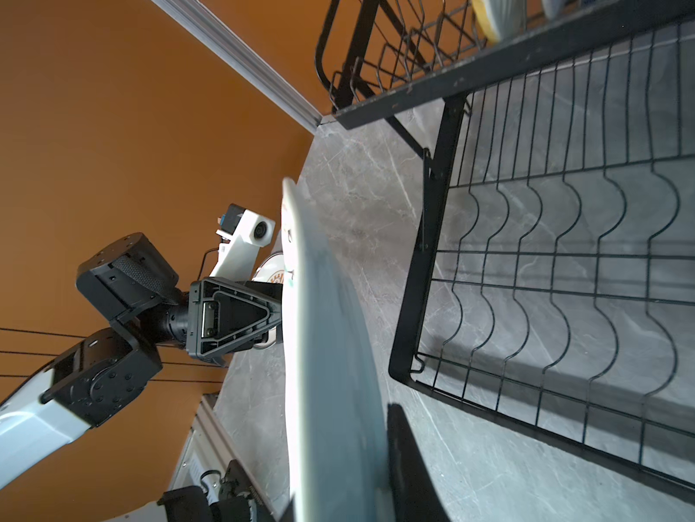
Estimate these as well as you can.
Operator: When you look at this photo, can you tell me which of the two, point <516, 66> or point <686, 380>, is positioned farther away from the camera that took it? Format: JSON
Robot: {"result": "point <686, 380>"}
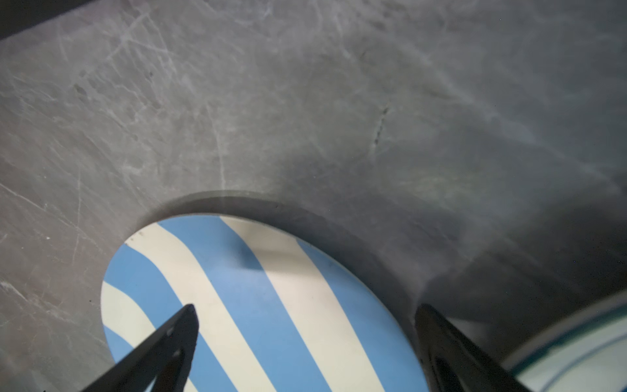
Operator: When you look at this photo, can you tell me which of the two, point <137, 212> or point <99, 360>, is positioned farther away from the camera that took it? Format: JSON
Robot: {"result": "point <99, 360>"}
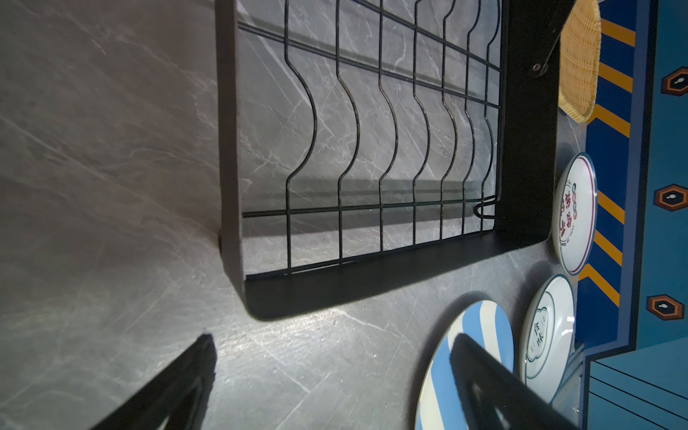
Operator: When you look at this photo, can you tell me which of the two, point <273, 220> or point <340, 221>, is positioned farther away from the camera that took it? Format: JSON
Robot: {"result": "point <340, 221>"}
